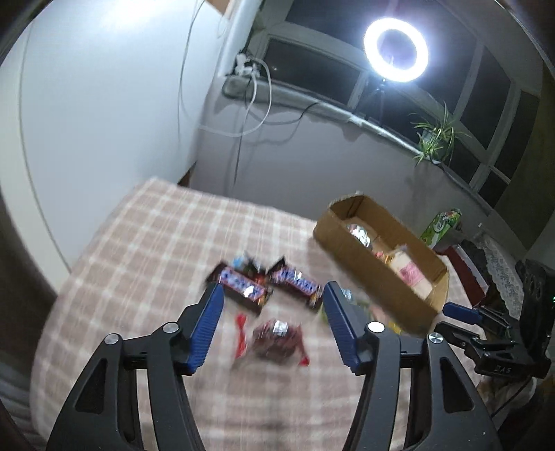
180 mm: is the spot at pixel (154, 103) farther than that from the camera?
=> yes
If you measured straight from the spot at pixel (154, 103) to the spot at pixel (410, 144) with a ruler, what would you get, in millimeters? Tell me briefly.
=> From the spot at pixel (154, 103) to the spot at pixel (410, 144) it is 888 mm.
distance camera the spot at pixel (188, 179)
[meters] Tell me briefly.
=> The range from the camera to the spot at pixel (188, 179) is 0.764 m.
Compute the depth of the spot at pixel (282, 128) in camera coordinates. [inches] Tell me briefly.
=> Relative to the camera, the spot at pixel (282, 128) sits at a depth of 25.6 in.
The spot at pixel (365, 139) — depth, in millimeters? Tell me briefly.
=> The distance between the lens and the spot at pixel (365, 139) is 654 mm.
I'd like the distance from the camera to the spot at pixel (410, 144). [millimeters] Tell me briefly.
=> From the lens, the spot at pixel (410, 144) is about 697 mm away.
